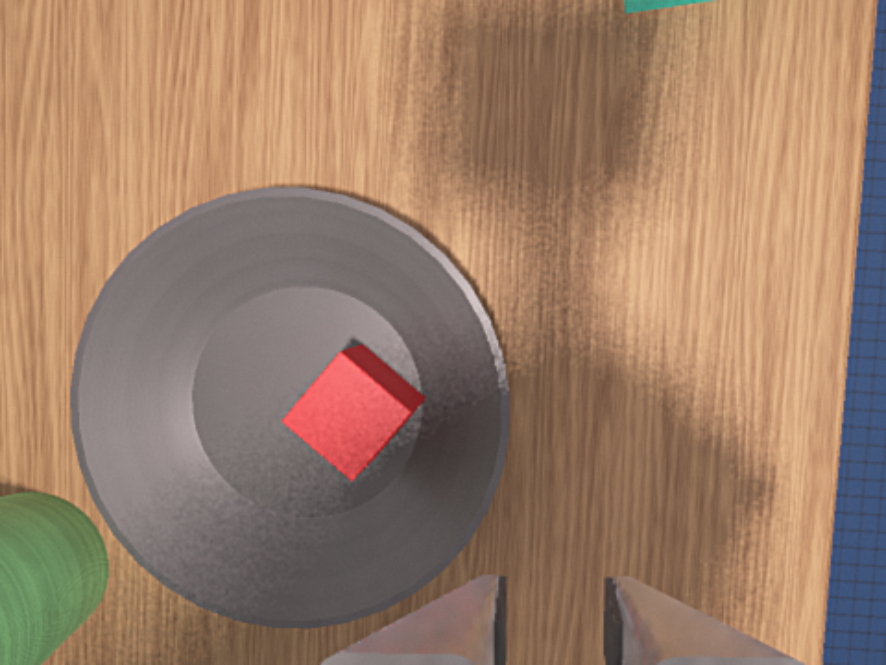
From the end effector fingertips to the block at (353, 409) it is 11.1 cm.
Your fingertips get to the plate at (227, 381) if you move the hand 12.2 cm to the left, 3.5 cm up and 11.8 cm forward.
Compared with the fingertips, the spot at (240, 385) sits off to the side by 11.7 cm to the left.
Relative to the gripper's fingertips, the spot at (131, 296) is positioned 14.9 cm to the left, 6.8 cm up and 10.3 cm forward.
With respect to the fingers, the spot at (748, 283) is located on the right.
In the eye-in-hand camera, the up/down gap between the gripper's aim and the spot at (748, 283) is 7.2 cm up.
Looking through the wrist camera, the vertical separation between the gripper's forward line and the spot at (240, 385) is 3.3 cm up.
